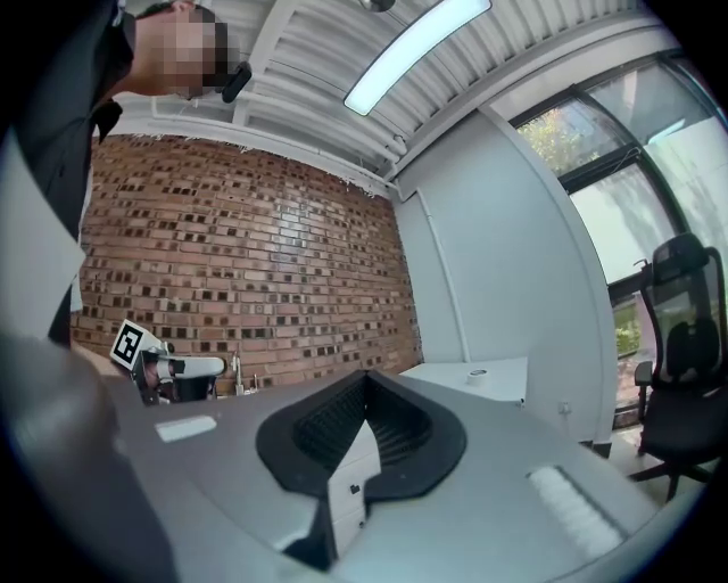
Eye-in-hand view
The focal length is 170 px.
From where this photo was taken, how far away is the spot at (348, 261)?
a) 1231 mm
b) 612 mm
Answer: a
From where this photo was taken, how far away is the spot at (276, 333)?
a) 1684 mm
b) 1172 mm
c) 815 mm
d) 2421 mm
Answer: c
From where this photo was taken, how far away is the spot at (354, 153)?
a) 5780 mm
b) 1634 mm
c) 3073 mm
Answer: b
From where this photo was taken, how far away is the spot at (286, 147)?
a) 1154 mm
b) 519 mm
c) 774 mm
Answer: a
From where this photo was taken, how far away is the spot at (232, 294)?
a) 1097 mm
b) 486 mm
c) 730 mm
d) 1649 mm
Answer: c
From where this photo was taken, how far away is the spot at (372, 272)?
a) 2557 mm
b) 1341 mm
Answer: b
